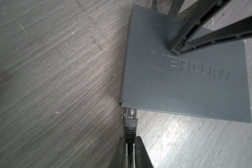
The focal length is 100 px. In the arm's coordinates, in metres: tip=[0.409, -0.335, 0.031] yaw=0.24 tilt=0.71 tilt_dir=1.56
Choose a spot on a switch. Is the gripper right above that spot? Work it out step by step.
Switch: at (184, 86)
Spot straight below the gripper: (128, 143)
Error right in the image ≈ 0.061 m
Error up in the image ≈ 0.052 m
Image right, in the arm's axes = (cos(yaw), sin(yaw)) = (cos(0.24), sin(0.24)) = (0.971, 0.238)
Image up, in the arm's axes = (-sin(yaw), cos(yaw)) = (-0.238, 0.971)
Move = error right × image right + error up × image up = 0.061 × (0.971, 0.238) + 0.052 × (-0.238, 0.971) = (0.047, 0.065) m
New position = tip + move = (0.409, -0.335) + (0.047, 0.065) = (0.456, -0.270) m
Distance to move = √(0.047² + 0.065²) = 0.080 m
Lined up (within 0.02 m)? 0.080 ≥ 0.02, so no
